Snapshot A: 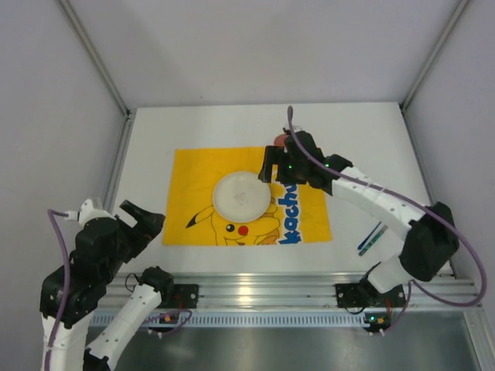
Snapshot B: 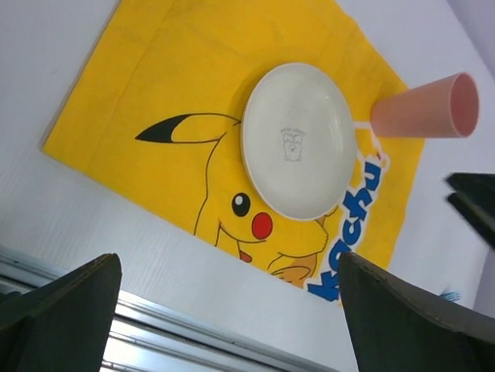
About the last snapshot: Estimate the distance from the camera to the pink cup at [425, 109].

516 millimeters

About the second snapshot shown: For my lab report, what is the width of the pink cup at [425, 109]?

72 millimeters

